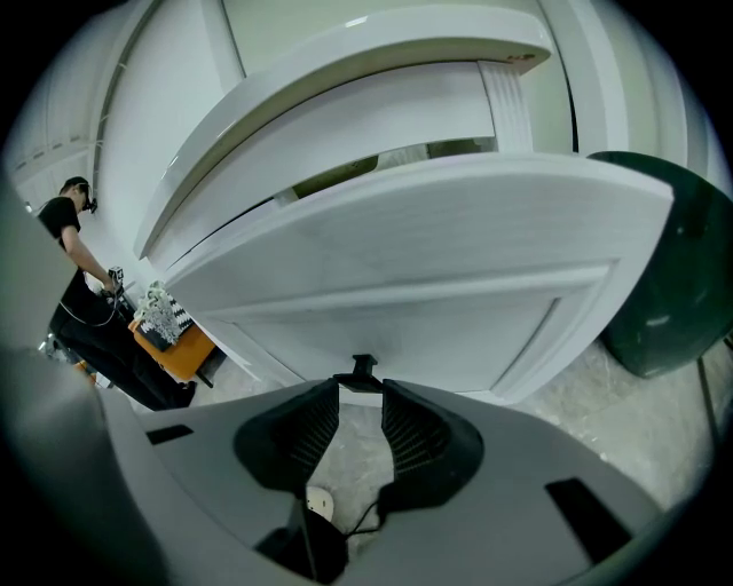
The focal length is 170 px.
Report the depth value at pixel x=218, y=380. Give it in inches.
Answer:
31.4 in or so.
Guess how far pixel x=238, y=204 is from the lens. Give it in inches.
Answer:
Roughly 8.4 in.
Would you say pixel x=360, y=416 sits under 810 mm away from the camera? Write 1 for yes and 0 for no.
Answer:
1
